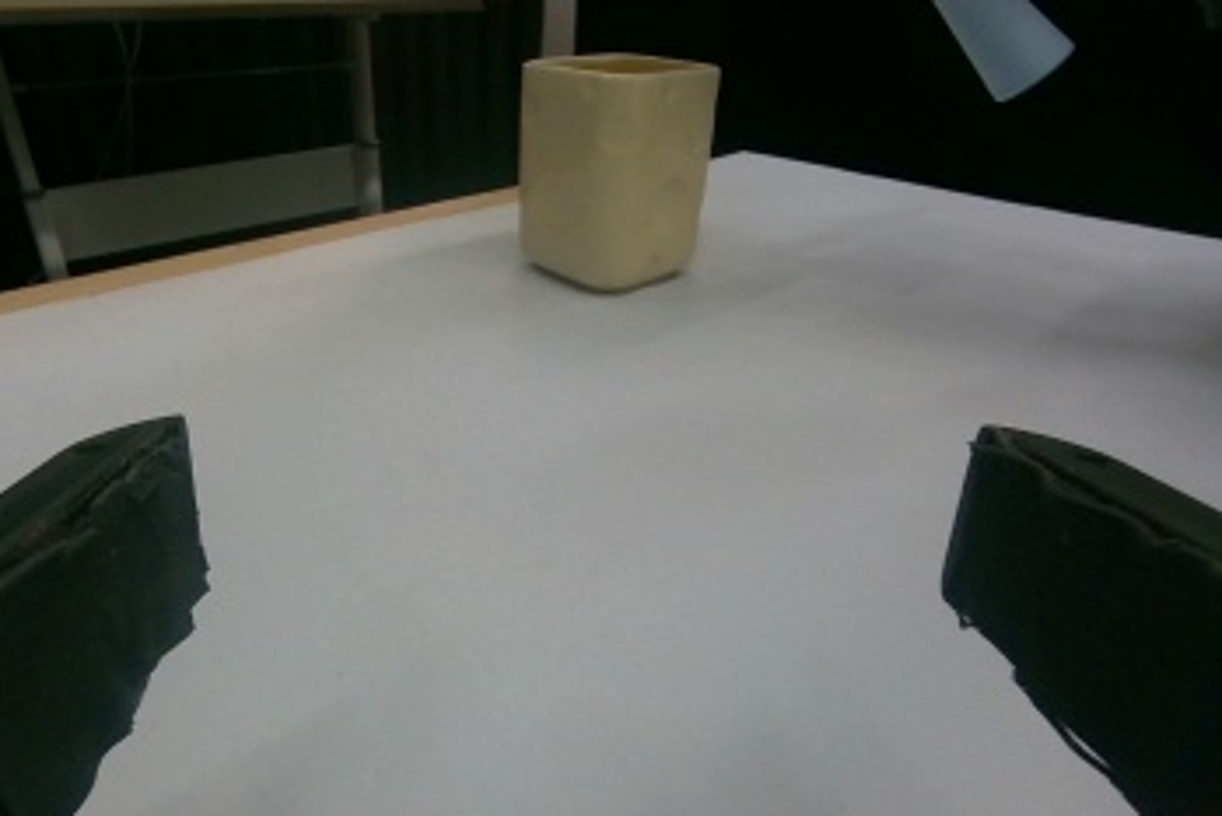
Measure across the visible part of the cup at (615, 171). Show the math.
Physical size ~ 9.7 cm
Endpoints: (523, 171), (705, 171)
Size in the image = 705 - 523 = 182 px
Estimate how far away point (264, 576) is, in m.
0.223
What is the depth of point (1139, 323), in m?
0.387
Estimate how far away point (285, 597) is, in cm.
21.5
